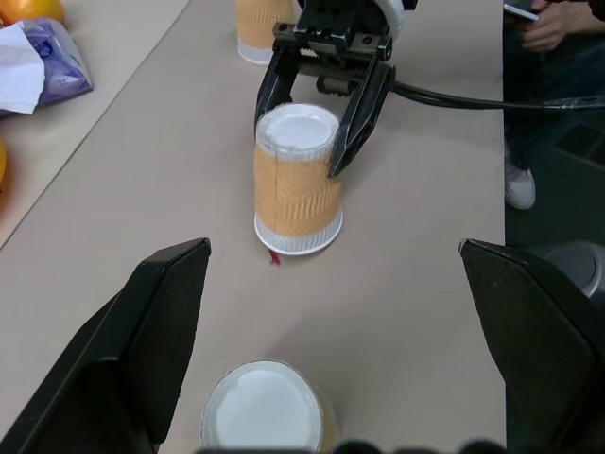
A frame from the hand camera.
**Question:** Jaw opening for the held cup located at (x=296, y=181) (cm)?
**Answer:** My estimate is 5.5 cm.

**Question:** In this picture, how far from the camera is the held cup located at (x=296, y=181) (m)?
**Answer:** The camera is 0.237 m from the held cup located at (x=296, y=181).

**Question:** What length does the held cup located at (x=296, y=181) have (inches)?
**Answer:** Looks like 4.1 in.

